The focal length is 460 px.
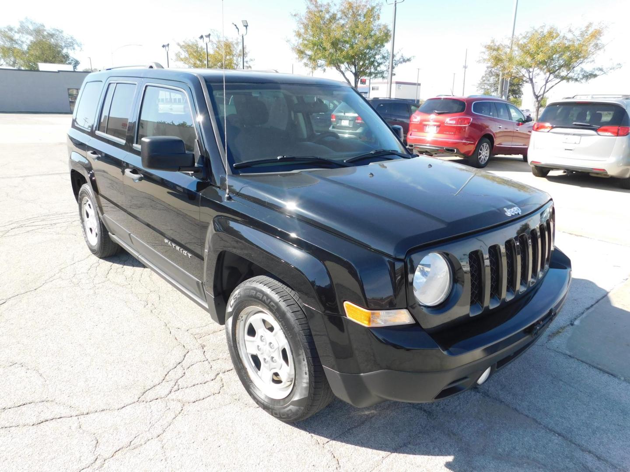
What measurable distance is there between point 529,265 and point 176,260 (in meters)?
2.29

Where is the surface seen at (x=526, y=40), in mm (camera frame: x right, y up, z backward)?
(11752, 10855, -25328)

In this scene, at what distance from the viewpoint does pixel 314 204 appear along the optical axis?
7.56 feet

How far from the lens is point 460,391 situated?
2.13 meters

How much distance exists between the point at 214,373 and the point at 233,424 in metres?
0.54

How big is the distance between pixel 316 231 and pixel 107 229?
3104 mm

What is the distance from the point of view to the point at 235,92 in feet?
10.1

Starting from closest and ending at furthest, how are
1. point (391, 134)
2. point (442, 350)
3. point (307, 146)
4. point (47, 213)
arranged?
1. point (442, 350)
2. point (307, 146)
3. point (391, 134)
4. point (47, 213)

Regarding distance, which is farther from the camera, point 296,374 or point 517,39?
point 517,39

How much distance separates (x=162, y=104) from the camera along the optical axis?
3.31 meters

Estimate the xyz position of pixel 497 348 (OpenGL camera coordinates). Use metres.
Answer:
(0.85, -0.52, -2.14)

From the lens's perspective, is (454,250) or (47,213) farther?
(47,213)

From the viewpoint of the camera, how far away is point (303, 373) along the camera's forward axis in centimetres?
227

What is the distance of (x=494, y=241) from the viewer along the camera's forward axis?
2277mm

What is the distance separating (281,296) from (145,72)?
2415 millimetres

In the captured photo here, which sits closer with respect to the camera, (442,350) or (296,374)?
(442,350)

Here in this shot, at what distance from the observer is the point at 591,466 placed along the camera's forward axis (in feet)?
7.56

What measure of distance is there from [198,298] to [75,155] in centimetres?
281

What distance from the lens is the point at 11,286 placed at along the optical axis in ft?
14.0

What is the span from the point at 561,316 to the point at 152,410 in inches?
128

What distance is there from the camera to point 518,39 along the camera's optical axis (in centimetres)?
2589

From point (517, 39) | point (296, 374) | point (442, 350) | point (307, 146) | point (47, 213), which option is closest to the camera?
point (442, 350)

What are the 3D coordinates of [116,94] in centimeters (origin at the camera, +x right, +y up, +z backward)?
(-176, 126, -405)
